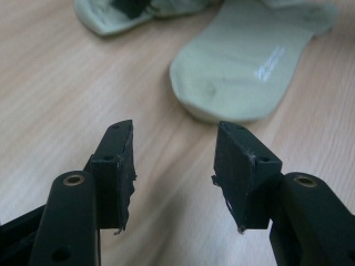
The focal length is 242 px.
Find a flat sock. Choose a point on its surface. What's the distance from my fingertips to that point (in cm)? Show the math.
Where the fingertips would meet: at (173, 149), depth ≈ 11.4 cm
Flat sock: at (240, 67), depth ≈ 18.0 cm
Ahead = object depth - fingertip depth = 18.0 - 11.4 = 6.6 cm
Right of the fingertips ≈ 5.5 cm
Down from the fingertips ≈ -5.7 cm
Distance = sqrt(ahead^2 + right^2 + down^2) = sqrt(6.6^2 + 5.5^2 + (-5.7)^2) = 10.3 cm
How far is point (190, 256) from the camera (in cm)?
11.6
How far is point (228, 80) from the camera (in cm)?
17.0
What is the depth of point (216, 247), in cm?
11.8
